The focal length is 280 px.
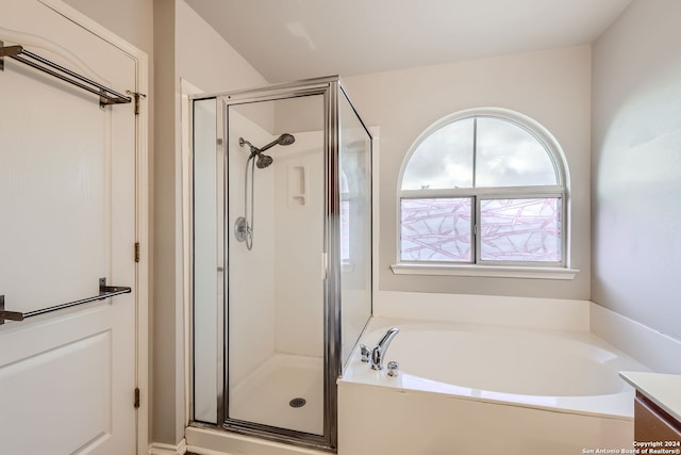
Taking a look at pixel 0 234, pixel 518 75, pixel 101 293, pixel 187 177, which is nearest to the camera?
pixel 0 234

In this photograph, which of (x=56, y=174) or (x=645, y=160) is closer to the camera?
(x=56, y=174)

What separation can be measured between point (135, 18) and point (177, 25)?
189 millimetres

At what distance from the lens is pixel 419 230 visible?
8.04 feet

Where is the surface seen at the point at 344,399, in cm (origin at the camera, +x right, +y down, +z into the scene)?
(2, 88, 145)

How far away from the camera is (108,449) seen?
4.40 ft

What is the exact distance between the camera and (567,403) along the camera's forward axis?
1.24m

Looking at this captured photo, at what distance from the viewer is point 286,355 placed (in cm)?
206

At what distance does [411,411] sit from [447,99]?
2.21m

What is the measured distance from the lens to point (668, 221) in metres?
1.40

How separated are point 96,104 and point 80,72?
13 cm

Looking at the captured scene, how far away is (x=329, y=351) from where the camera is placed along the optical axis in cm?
155

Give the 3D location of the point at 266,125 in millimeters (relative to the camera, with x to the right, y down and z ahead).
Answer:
(-515, -712, 1959)

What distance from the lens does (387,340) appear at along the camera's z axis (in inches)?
64.0

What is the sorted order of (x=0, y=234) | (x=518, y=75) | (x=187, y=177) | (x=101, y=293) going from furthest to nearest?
(x=518, y=75) > (x=187, y=177) > (x=101, y=293) > (x=0, y=234)

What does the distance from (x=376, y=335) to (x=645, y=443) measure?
1379 mm

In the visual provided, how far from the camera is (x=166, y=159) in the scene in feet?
5.12

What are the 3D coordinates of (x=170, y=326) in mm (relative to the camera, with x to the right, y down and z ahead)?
(-940, 548, 1557)

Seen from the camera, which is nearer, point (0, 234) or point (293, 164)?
point (0, 234)

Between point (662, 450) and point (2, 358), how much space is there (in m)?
2.06

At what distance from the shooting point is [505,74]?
7.17 feet

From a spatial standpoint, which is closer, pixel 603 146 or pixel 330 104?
pixel 330 104

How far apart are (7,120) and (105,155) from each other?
0.35 meters
